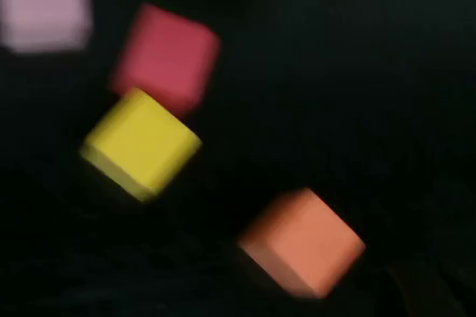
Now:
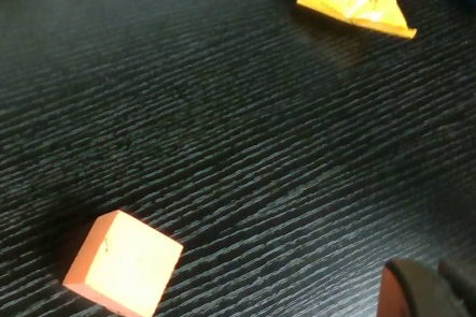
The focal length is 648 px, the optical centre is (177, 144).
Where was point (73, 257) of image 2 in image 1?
[256, 229]
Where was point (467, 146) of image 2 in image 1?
out of view
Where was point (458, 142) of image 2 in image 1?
out of view
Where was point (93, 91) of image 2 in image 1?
[305, 90]
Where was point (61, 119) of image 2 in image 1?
[273, 108]
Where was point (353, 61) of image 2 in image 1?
out of view
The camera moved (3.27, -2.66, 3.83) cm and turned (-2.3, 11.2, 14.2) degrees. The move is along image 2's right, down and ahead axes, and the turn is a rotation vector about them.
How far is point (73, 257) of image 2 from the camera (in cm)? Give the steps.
In image 1: (256, 229)
Lens distortion: small
Corrected for the turn = (256, 229) rotated by (2.3, -11.2, -14.2) degrees = (145, 196)
Shift in x = 145 - 73 = 72 px
Pixels from centre = 145 - 177 = -32 px
Depth = (focal length · move right - pixels from centre · move ahead) / shift = (648 · 3.27 - (-32) · 3.83) / 72 = (2118.96 - (-122.56)) / 72 = 2241.52 / 72 = 31.1 cm
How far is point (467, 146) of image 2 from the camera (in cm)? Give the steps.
In image 1: out of view, so can't triangulate
Estimated depth ≈ 43.4 cm
